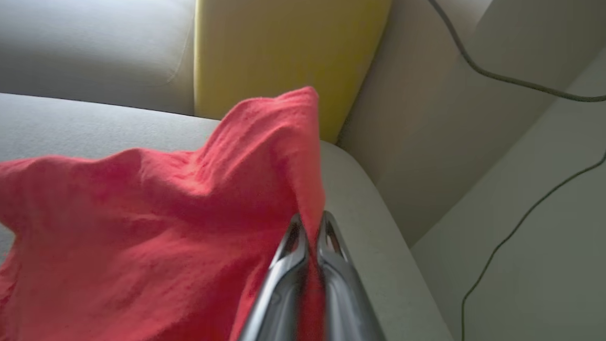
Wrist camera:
By my estimate, pixel (276, 63) is 45 cm from the camera.
Pixel (116, 22) is at a depth of 74 cm.
Checking pixel (141, 67) against pixel (256, 30), the farther from the camera turns out to be pixel (141, 67).
Comparing pixel (111, 86) with pixel (39, 12), the nearer to the camera is pixel (111, 86).
The camera's distance to pixel (250, 62) comes out to 45 cm.
From pixel (250, 62) to pixel (116, 22) it is 56 cm.
